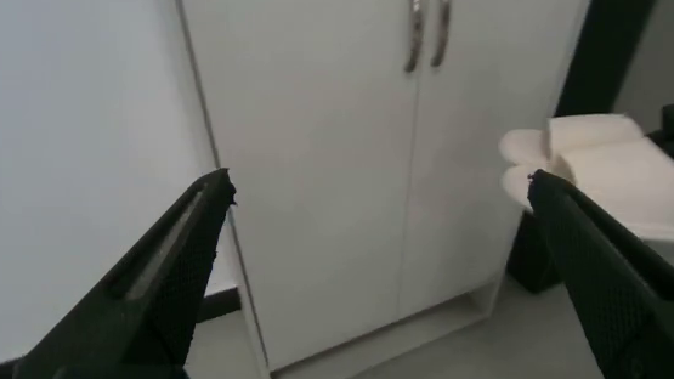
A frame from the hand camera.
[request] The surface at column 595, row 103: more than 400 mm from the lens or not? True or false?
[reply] True
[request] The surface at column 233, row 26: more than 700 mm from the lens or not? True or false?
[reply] False
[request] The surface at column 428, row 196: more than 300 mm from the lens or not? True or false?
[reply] True
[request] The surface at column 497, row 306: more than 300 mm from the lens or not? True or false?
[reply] True
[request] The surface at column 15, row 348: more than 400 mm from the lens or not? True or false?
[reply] True
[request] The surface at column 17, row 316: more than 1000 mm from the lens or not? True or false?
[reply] False
